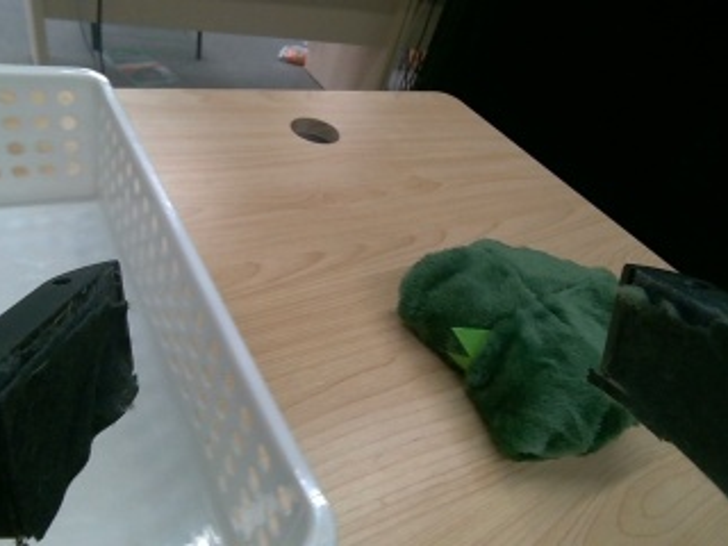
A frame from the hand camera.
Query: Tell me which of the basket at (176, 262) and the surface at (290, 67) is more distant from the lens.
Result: surface at (290, 67)
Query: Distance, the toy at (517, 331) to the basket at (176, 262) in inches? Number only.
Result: 7.1
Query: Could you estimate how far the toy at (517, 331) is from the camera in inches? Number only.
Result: 10.8
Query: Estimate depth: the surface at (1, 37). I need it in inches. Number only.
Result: 71.3
